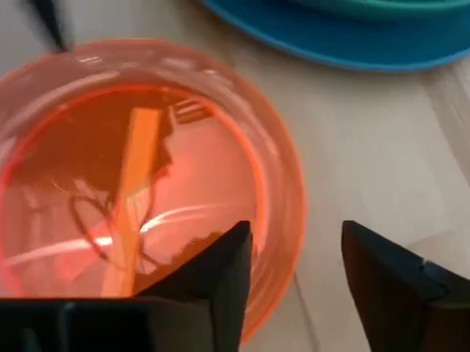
[request] What's the depth to the wide blue plate near column 404, row 45 in inches? Just the number.
[reply] 6.9
[request] Determine the displacement, expressed in the gripper frame, that brings the fingertips to the translucent orange plate near column 48, row 122. [inches]
[reply] left: 4.6, up: 1.1, forward: 2.1
[request] How far apart sideways are the gripper tips and the wide blue plate near column 404, row 45, and in what direction in inches?
[reply] right: 2.5
[request] Seen from my wrist camera, is the wide blue plate near column 404, row 45 above or below my line, and how far in inches?
[reply] up: 2.5
